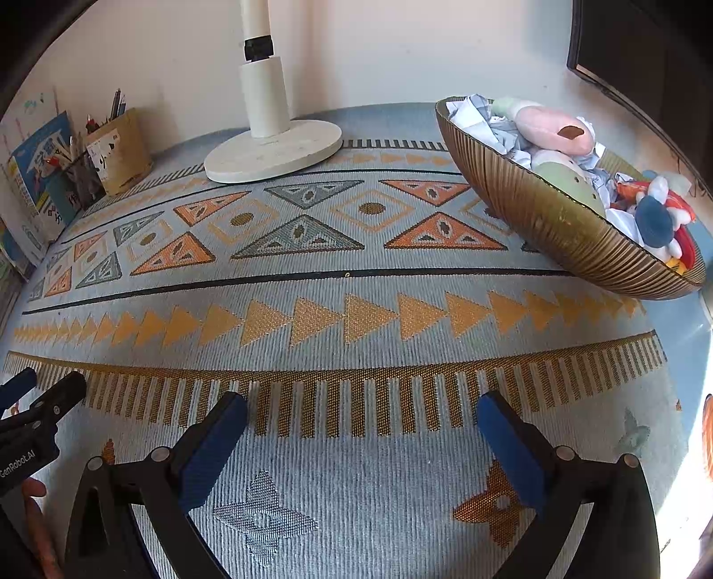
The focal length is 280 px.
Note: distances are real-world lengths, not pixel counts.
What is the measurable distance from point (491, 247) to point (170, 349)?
212 mm

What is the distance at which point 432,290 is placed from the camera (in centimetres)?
14.9

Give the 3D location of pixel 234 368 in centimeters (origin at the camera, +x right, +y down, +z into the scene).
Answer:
(-6.2, 2.6, 12.3)

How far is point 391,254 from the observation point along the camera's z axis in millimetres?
164

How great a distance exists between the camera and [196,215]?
0.657 feet

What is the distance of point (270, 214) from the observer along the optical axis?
192 millimetres

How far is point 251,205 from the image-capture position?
0.661ft

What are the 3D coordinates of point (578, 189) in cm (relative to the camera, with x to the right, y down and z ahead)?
(10.2, -5.9, 8.8)

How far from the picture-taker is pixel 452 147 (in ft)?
0.48

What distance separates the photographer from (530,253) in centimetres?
16.8

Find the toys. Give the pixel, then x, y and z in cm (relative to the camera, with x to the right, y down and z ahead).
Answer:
[557, 129], at (11.4, -10.8, 10.0)

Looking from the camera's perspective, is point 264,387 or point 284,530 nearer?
point 284,530

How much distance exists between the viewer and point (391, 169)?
230mm

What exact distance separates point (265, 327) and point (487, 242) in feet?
0.50

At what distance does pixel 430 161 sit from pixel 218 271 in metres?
0.23

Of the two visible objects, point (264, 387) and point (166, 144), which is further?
point (166, 144)

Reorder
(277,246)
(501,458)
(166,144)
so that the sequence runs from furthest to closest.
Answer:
(166,144)
(277,246)
(501,458)

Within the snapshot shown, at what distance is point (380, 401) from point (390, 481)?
0.116 ft

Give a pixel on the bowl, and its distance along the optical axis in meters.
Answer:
(535, 209), 0.109 meters

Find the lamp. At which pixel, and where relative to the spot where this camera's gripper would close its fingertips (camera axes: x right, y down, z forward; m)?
(272, 152), offset (-0.088, -0.200, 0.100)
